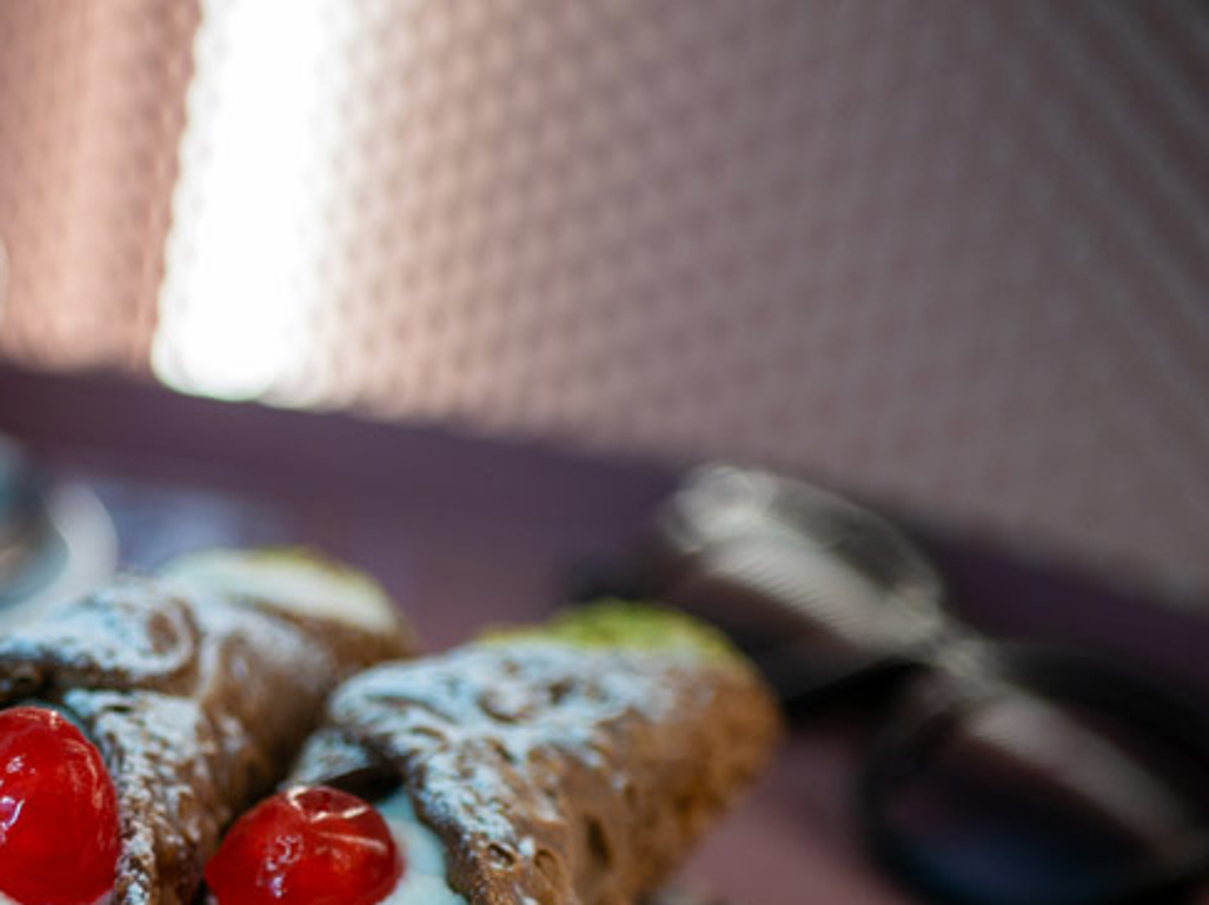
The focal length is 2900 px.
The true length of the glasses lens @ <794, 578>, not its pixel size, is 6 cm.
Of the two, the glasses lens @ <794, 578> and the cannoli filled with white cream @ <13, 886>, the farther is the glasses lens.
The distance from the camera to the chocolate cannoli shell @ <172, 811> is 35 cm.
